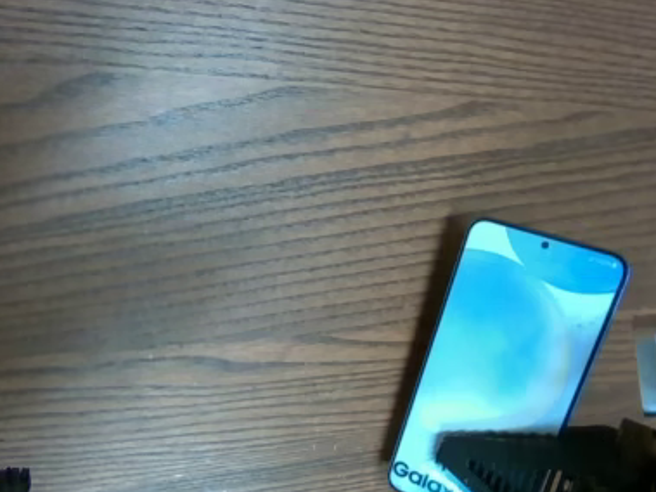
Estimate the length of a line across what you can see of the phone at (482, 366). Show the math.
Actual size ≈ 7.8 cm
Edges: (431, 346), (574, 404)
Size in the image = √((574 − 431)² + (404 − 346)²) = 154 px
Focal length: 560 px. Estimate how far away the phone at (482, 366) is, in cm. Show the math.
Distance from the camera = focal length × actual size ÷ size in the image = 560 × 7.8 ÷ 154 = 28.4 cm
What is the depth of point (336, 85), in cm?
25.9
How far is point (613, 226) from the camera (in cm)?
34.3
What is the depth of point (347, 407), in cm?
31.1
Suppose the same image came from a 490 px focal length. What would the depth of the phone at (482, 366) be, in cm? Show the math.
Distance from the camera = focal length × actual size ÷ size in the image = 490 × 7.8 ÷ 154 = 24.8 cm
